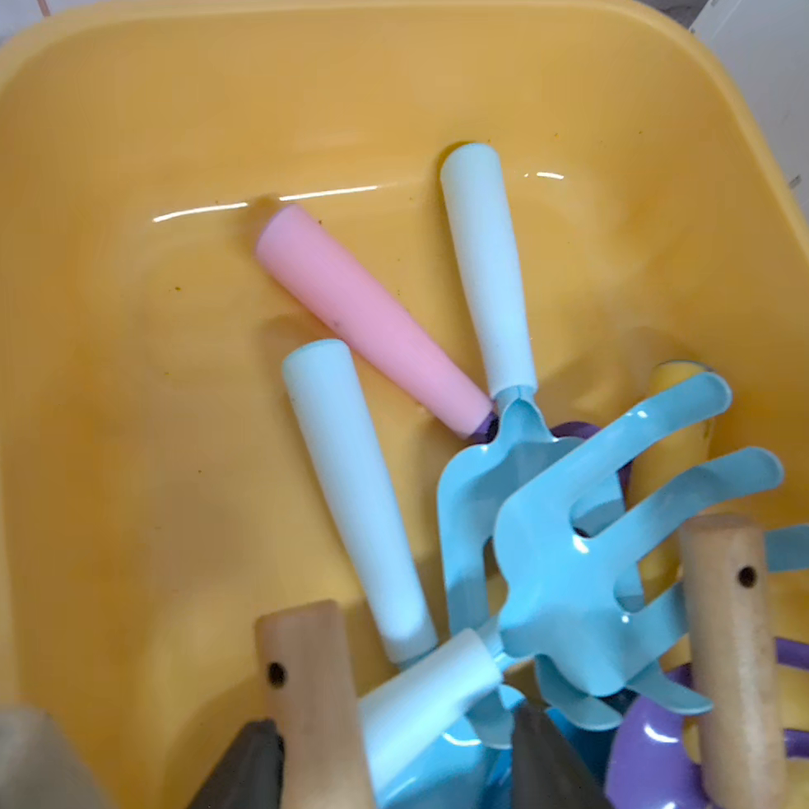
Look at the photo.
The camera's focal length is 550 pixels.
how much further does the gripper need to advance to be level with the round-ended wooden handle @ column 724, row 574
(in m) 0.051 meters
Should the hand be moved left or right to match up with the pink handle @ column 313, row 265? left
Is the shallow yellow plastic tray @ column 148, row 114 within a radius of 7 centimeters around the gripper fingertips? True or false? false
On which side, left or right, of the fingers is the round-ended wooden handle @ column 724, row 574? right
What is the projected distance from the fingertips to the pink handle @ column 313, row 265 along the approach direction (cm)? 12.0 centimeters
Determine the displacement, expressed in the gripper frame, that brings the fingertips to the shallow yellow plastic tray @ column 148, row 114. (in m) 0.071 meters left; 0.090 meters up; 0.119 meters forward
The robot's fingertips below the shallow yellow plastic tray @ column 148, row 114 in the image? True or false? true
